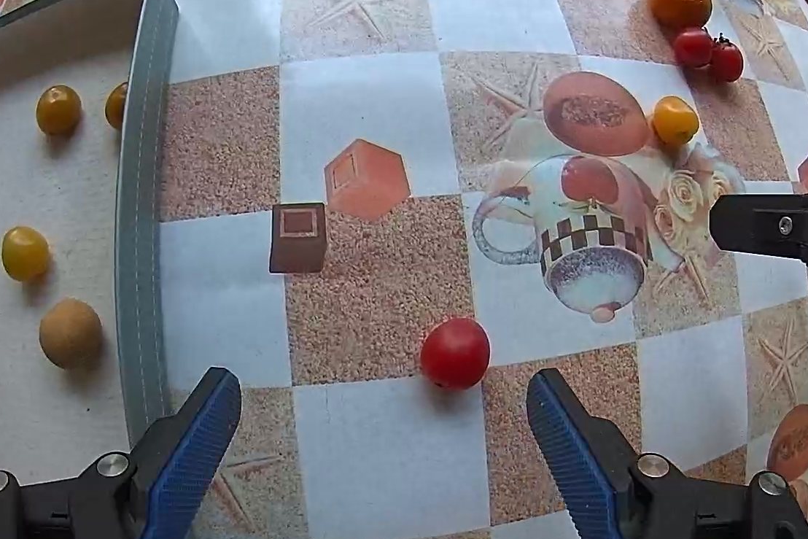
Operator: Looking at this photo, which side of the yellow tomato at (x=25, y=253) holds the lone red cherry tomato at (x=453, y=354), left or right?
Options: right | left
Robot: right
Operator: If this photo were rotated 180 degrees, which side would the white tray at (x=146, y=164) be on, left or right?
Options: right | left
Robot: right
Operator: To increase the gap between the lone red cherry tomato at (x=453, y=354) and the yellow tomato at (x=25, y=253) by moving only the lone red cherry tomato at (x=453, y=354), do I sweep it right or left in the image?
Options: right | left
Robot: right
